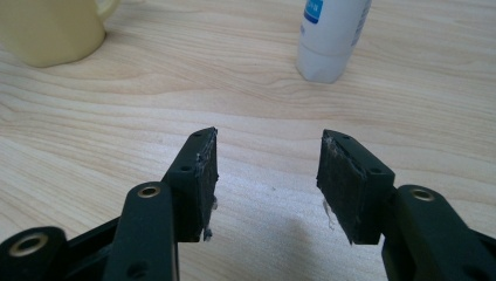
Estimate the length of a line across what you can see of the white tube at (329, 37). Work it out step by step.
Real size ~ 3.5 cm
Edges: (301, 31), (355, 44)
Size in the image = sqrt((355 - 301)**2 + (44 - 31)**2) = 56 px
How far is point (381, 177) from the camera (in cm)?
7.1
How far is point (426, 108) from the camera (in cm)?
17.1
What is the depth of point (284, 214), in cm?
13.0
